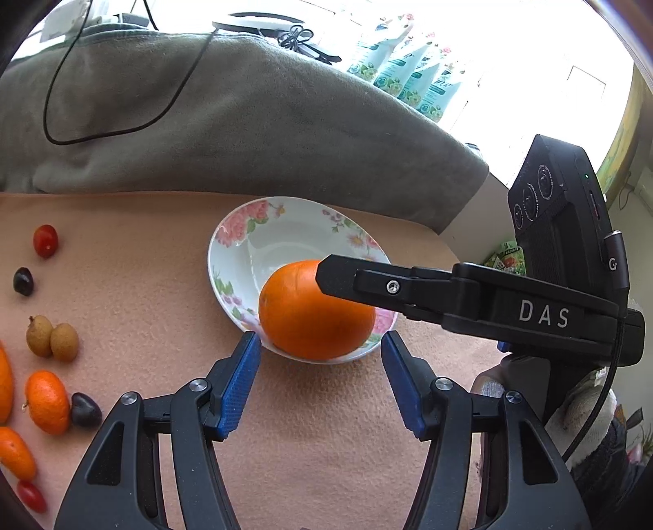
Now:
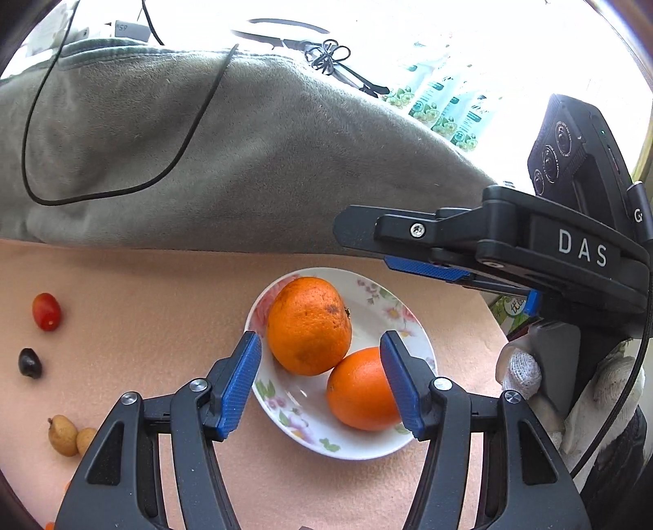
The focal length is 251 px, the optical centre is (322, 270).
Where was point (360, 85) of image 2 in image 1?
[316, 55]
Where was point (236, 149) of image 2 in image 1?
[213, 102]
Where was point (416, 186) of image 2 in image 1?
[368, 134]
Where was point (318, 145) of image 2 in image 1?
[276, 97]
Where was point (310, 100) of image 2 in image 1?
[270, 64]
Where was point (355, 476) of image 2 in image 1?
[314, 388]
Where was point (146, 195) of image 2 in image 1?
[141, 140]
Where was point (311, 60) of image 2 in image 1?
[280, 42]
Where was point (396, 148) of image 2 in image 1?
[345, 100]
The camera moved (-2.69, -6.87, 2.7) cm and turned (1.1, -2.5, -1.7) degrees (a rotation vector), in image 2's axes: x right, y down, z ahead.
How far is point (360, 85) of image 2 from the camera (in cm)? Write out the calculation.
In image 1: (316, 55)
Lens distortion: too large to triangulate
Depth: about 19.0 cm
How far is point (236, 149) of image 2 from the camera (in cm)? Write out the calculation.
In image 1: (213, 102)
Lens distortion: too large to triangulate
Depth: about 16.0 cm
